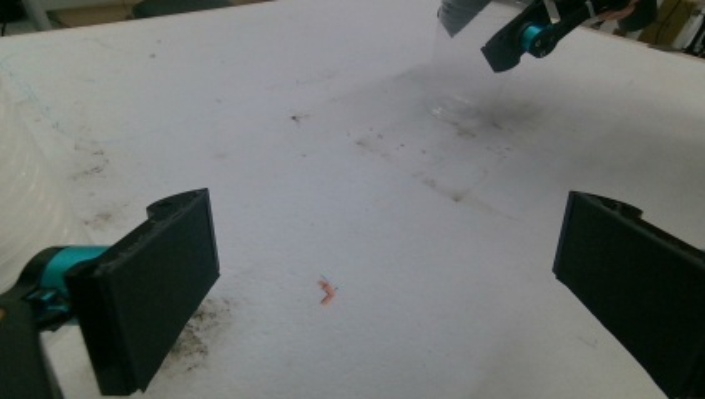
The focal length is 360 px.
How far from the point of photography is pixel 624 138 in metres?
0.27

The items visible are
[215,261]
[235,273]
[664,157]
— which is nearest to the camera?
[215,261]

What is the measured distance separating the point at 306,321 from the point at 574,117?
27.6cm

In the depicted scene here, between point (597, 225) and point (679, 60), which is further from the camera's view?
point (679, 60)

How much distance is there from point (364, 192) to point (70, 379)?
0.455ft

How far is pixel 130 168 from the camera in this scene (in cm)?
19.0

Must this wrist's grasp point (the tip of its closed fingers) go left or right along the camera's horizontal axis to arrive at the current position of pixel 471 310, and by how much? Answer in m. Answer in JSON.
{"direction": "right", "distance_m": 0.038}

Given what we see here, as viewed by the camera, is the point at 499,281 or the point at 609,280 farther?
the point at 499,281

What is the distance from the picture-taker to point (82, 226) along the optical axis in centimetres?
14.3

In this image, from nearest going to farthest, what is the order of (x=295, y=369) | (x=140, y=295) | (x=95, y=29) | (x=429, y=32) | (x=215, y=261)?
(x=140, y=295), (x=215, y=261), (x=295, y=369), (x=95, y=29), (x=429, y=32)

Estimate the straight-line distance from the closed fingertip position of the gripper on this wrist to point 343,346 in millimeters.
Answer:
49

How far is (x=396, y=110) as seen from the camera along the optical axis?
0.27 metres

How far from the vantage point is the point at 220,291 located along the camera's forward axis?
14.0cm

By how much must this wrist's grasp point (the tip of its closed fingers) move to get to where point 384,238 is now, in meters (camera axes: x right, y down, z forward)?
(0.006, 0.011, 0.057)

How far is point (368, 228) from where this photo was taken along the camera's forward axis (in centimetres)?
17.4

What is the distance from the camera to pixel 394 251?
0.17 metres

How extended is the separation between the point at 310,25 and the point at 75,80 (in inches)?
9.28

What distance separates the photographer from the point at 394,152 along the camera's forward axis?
226 mm

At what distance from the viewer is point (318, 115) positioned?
25.1 centimetres

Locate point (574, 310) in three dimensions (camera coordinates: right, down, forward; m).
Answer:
(0.093, 0.047, 0.151)

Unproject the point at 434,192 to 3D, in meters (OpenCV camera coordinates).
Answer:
(0.045, -0.004, 0.201)

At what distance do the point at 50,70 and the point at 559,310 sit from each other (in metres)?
0.36

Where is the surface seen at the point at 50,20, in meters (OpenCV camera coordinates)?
(-1.187, -0.703, 1.409)

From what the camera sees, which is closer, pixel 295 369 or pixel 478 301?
pixel 295 369

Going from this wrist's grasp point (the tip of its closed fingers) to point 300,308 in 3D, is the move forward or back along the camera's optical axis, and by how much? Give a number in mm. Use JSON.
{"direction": "forward", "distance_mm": 25}

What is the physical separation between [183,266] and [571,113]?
31.9 cm

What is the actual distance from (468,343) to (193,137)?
0.609 feet
